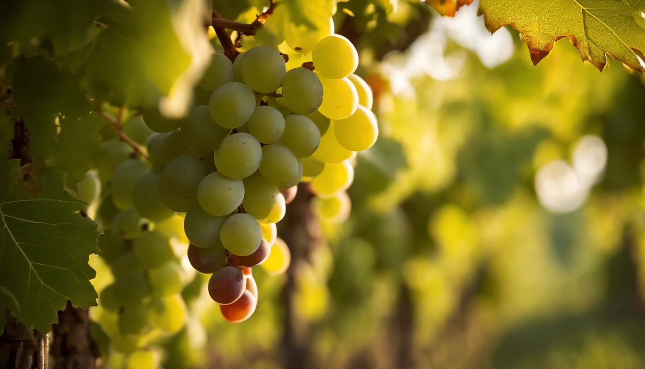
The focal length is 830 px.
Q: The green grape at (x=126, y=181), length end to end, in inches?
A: 0.8 in
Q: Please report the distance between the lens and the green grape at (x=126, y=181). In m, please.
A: 0.321 m
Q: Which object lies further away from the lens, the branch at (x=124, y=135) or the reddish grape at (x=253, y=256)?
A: the branch
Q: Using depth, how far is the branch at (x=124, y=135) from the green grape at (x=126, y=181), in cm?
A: 2.6 cm
